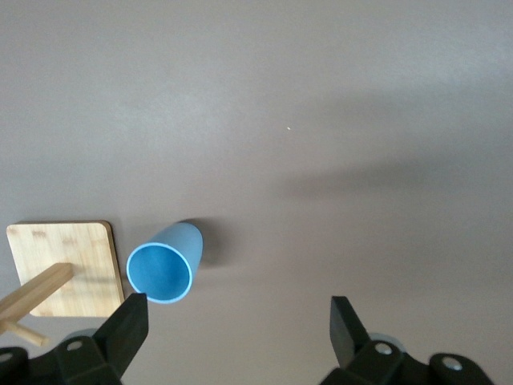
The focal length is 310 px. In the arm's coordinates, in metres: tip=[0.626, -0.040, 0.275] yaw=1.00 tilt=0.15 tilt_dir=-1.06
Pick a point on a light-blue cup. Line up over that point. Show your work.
Light-blue cup: pixel (163, 265)
Spot straight below the gripper: (266, 196)
Error right in the image ≈ -0.140 m
Error up in the image ≈ -0.087 m
Image right, in the arm's axes = (cos(yaw), sin(yaw)) = (cos(1.00), sin(1.00)) = (0.540, 0.841)
Image up, in the arm's axes = (-sin(yaw), cos(yaw)) = (-0.841, 0.540)
Move = error right · image right + error up · image up = -0.140 · (0.540, 0.841) + (-0.087) · (-0.841, 0.540) = (-0.002, -0.165) m
Goal = tip + move = (0.626, -0.040) + (-0.002, -0.165) = (0.624, -0.205) m
Distance to move = √((-0.002)² + (-0.165)²) = 0.165 m
Lined up before the move (within 0.02 m)? 0.165 ≥ 0.02, so no
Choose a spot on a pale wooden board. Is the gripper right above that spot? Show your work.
Pale wooden board: pixel (81, 244)
Spot straight below the gripper: (266, 196)
Error right in the image ≈ -0.278 m
Error up in the image ≈ -0.072 m
Image right, in the arm's axes = (cos(yaw), sin(yaw)) = (cos(1.00), sin(1.00)) = (0.540, 0.841)
Image up, in the arm's axes = (-sin(yaw), cos(yaw)) = (-0.841, 0.540)
Move = error right · image right + error up · image up = -0.278 · (0.540, 0.841) + (-0.072) · (-0.841, 0.540) = (-0.090, -0.273) m
Goal = tip + move = (0.626, -0.040) + (-0.090, -0.273) = (0.536, -0.313) m
Distance to move = √((-0.090)² + (-0.273)²) = 0.287 m
Lined up (within 0.02 m)? 0.287 ≥ 0.02, so no
